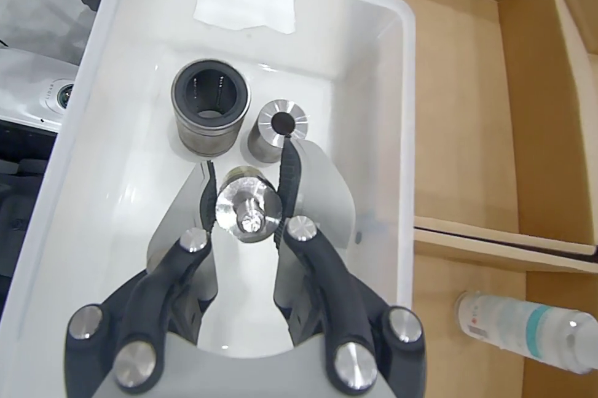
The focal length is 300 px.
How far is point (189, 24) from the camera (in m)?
0.246
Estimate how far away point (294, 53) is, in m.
0.265
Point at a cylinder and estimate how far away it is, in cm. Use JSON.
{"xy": [277, 129], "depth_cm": 22.1}
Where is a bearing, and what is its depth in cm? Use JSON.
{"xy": [210, 99], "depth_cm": 23.5}
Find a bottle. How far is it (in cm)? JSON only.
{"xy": [533, 325], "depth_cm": 19.0}
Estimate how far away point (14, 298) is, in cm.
12.4
